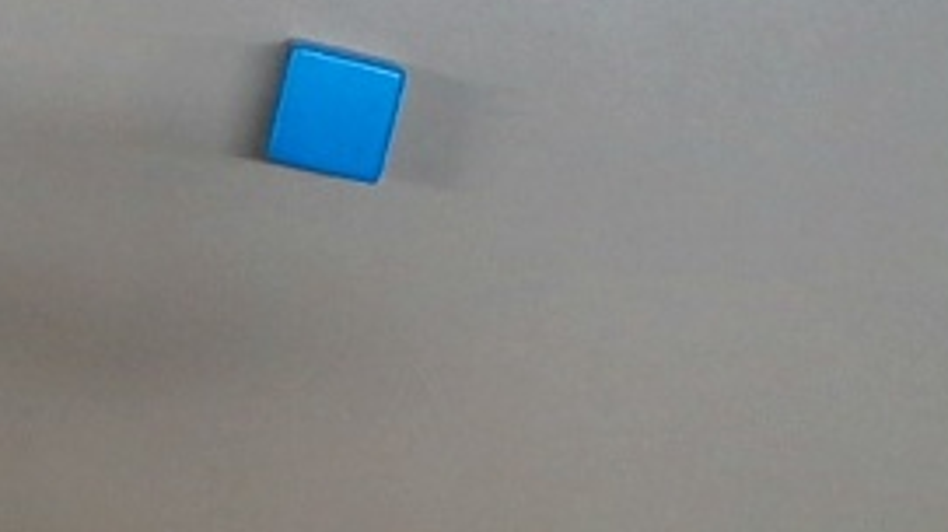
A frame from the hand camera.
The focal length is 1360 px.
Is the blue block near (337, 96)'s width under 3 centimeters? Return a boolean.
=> False
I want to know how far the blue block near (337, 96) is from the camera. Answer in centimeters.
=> 57.0 centimeters
